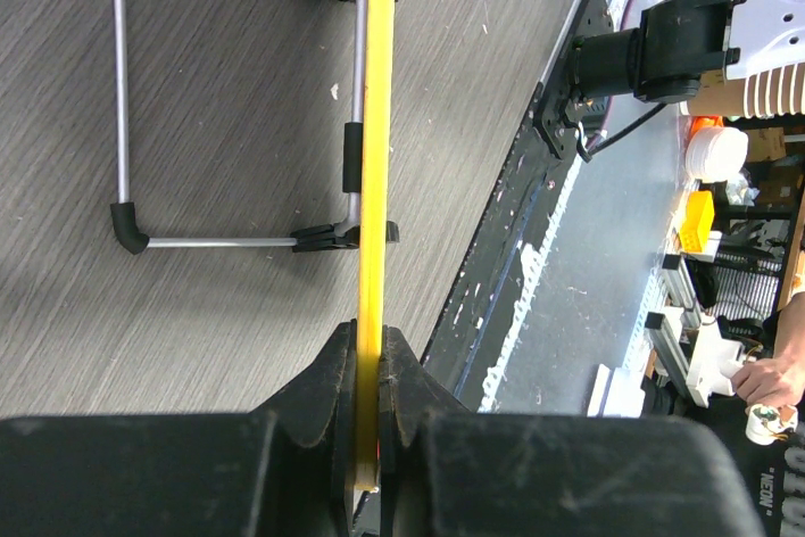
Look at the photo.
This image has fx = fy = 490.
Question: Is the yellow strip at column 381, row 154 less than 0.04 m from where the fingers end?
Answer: nope

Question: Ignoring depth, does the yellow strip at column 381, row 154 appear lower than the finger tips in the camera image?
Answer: nope

